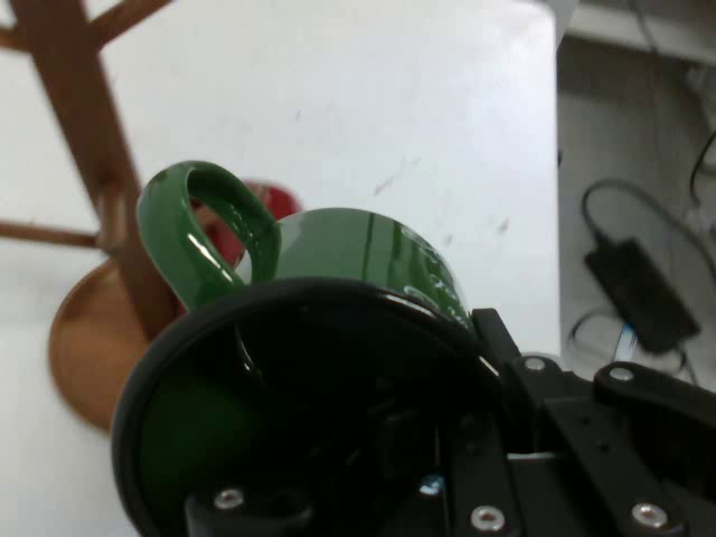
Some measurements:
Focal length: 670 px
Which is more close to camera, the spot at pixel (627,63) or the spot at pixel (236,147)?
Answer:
spot at pixel (236,147)
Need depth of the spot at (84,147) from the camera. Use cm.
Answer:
26.9
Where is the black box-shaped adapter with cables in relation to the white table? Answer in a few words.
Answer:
On the floor beside the table
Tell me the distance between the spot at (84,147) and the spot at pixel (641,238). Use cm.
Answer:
107.2
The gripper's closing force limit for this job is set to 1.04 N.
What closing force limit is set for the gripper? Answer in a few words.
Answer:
1.04 N
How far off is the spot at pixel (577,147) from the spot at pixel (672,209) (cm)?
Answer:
19.9
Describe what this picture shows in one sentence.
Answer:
A robot gripper holds a green mug with a dark rim over a white table, beside a wooden stand with pegs, with a black power adapter and cables on the floor.
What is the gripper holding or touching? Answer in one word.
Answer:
Mug
